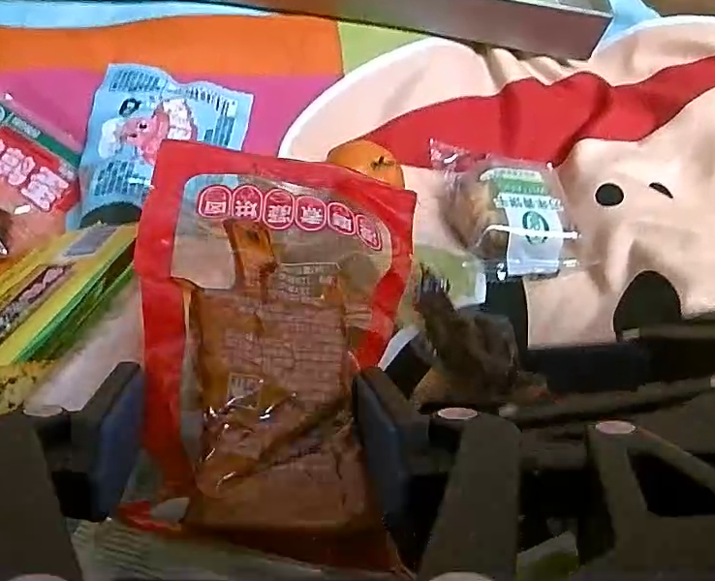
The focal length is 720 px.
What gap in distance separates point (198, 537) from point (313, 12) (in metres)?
0.282

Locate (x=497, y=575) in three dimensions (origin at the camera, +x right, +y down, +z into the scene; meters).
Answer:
(0.014, 0.028, 0.067)

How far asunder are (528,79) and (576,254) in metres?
0.110

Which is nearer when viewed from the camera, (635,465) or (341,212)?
(635,465)

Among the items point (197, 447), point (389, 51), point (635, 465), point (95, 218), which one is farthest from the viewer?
point (389, 51)

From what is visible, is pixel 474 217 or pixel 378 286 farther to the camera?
pixel 474 217

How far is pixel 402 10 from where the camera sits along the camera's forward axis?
1.124 ft

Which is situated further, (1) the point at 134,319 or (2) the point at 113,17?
(2) the point at 113,17

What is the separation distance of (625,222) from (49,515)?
29.8cm

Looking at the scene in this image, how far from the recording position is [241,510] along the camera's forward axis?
0.126 m

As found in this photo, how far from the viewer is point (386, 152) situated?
0.313 m

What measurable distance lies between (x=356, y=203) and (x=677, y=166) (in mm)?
233

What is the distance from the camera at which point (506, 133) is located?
14.21 inches

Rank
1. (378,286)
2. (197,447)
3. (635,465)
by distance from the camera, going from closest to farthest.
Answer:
(635,465) < (197,447) < (378,286)

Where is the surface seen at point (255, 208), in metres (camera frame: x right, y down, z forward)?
(-0.026, -0.021, 0.183)

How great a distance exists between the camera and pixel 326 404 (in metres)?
0.147

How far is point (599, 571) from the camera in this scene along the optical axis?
0.065 metres

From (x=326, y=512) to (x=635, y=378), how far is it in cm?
15.1

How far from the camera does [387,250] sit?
0.188 metres

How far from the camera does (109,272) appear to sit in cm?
21.1

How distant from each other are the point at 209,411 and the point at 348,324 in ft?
0.131

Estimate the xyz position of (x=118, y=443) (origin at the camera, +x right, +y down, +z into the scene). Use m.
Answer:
(-0.039, 0.026, 0.114)

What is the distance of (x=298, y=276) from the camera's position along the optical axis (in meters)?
0.173
